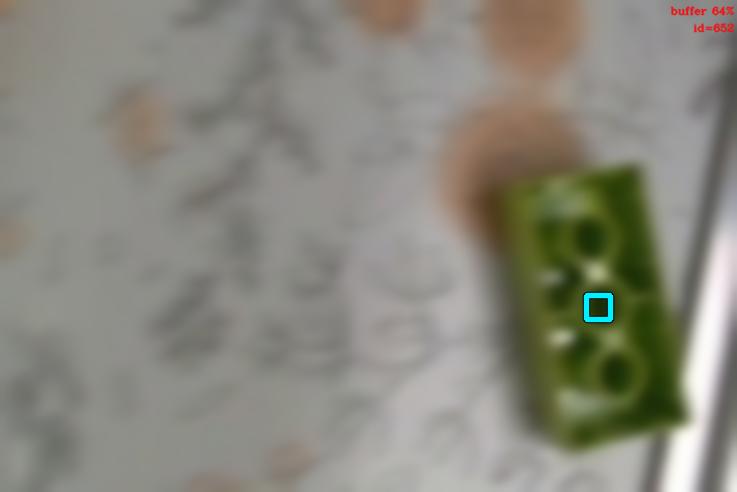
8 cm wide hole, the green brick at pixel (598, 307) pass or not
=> yep
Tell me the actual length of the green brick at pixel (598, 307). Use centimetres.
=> 6.3 cm
